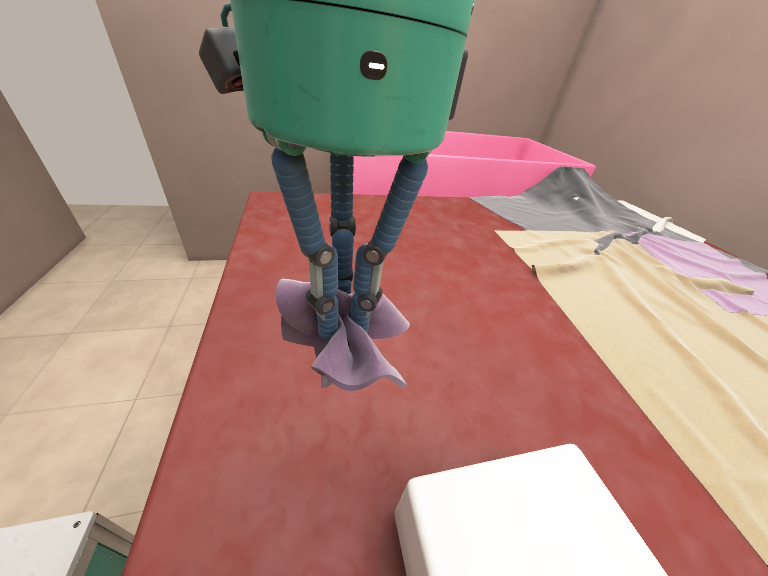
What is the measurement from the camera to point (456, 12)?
4.12 inches

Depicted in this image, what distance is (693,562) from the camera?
0.972 feet

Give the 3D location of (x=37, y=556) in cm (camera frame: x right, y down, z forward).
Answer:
(-63.5, 49.2, 53.4)

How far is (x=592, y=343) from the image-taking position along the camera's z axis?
53.2 cm

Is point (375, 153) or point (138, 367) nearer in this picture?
point (375, 153)

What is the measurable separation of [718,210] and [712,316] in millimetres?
711

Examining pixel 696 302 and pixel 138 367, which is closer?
pixel 696 302

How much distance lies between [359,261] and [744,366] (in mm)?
770

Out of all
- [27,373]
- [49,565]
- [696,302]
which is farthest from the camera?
[27,373]

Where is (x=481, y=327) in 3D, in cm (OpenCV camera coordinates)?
(17.9, 7.2, 53.3)

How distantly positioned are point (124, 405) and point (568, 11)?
258.5cm

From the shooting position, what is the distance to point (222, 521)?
27.9 centimetres

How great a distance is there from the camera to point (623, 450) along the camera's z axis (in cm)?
38.1

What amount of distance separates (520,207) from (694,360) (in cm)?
67.6

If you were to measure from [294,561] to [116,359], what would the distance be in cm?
140.2

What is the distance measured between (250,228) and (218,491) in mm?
572

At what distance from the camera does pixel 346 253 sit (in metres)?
0.214

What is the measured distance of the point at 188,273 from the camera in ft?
5.545

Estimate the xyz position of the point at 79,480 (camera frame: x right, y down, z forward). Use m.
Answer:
(-0.924, 0.584, 0.883)

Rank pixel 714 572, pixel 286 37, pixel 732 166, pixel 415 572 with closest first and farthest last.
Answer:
pixel 286 37 < pixel 415 572 < pixel 714 572 < pixel 732 166

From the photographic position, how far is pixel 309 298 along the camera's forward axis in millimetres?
208

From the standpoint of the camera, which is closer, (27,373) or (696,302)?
(696,302)

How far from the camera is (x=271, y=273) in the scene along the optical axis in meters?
0.587
